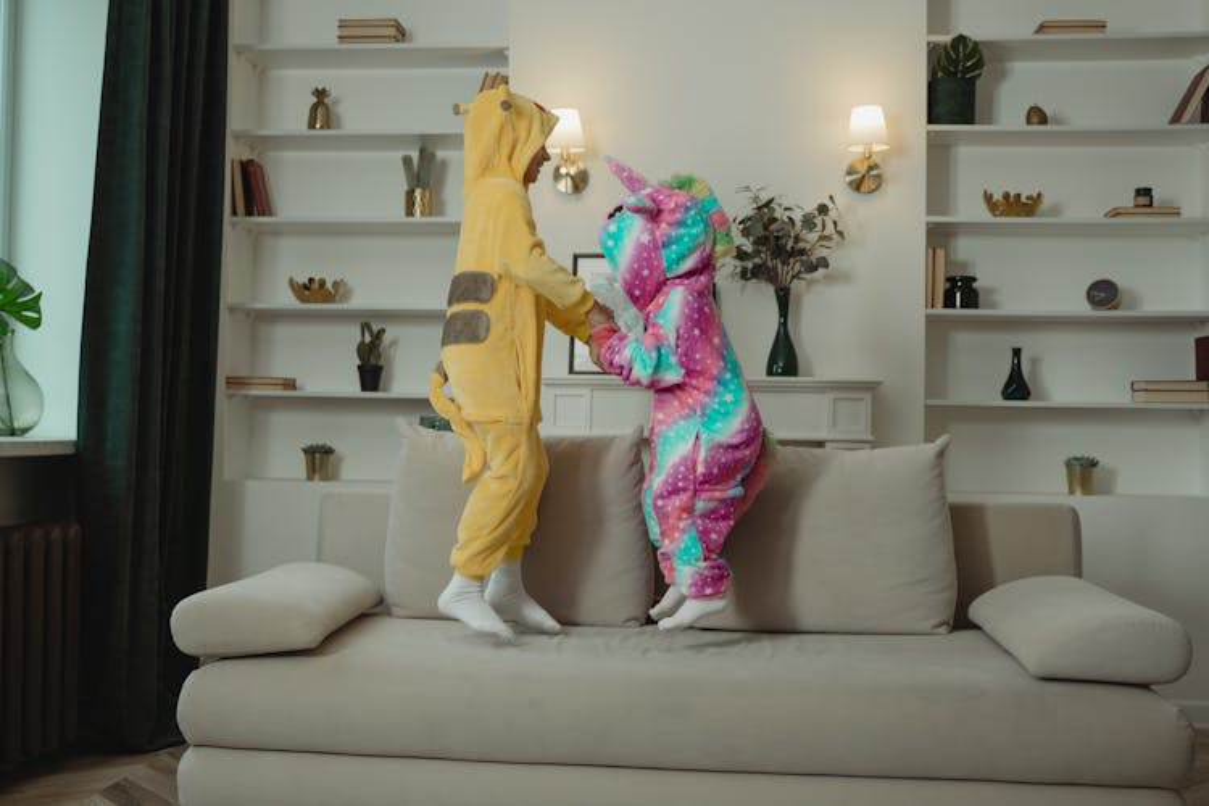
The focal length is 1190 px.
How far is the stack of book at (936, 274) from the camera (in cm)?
461.7
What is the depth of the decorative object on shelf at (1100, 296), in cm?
463.3
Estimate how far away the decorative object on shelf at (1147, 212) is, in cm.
453.9
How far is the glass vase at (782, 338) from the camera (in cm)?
449.2
